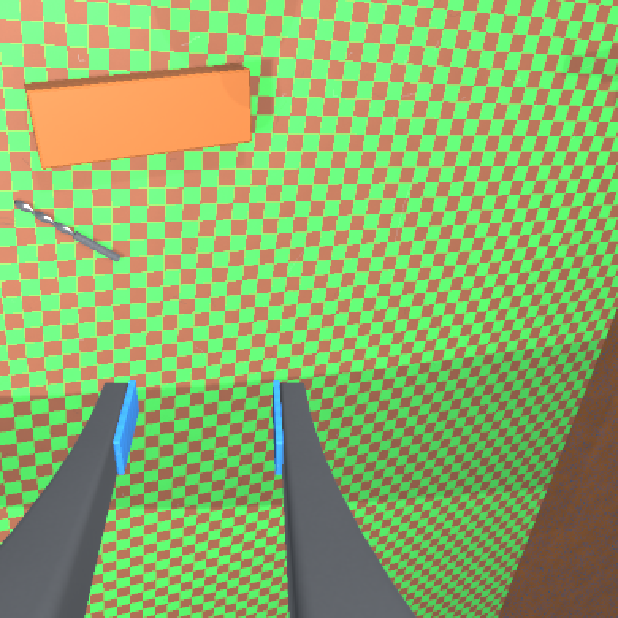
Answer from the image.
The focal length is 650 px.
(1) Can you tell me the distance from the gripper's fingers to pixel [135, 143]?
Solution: Measured from the fingertips, pixel [135, 143] is 28.0 centimeters away.
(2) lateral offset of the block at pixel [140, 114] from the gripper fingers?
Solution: In the left-right direction, the block at pixel [140, 114] is displaced from the claw by 5.5 centimeters left.
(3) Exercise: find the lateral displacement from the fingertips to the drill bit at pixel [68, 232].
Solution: Compared with the fingertips, the drill bit at pixel [68, 232] sits off to the side by 10.7 centimeters left.
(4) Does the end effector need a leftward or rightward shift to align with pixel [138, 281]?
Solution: With the gripper as reference, pixel [138, 281] sits to the left.
